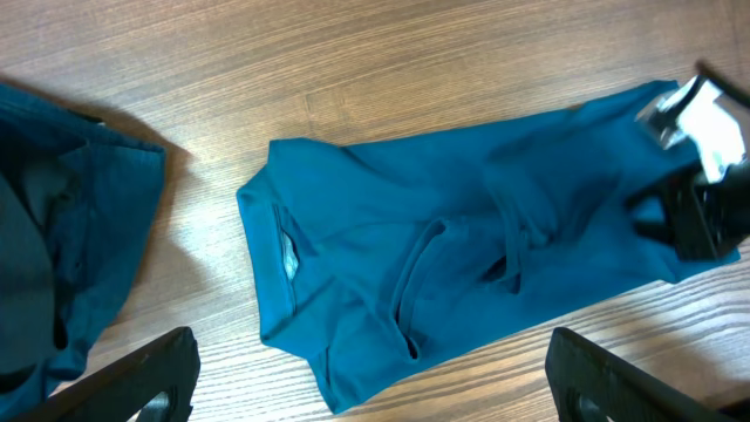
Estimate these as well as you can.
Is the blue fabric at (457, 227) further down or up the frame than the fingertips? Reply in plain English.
The blue fabric at (457, 227) is further up in the frame.

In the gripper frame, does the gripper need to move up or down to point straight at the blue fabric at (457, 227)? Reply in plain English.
Go down.

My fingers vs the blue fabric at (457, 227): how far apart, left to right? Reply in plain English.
80 mm to the right, roughly.

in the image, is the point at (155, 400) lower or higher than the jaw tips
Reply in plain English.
In the image, the point at (155, 400) appears lower than the jaw tips.

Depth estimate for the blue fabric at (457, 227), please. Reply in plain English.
Depth: 375 mm.

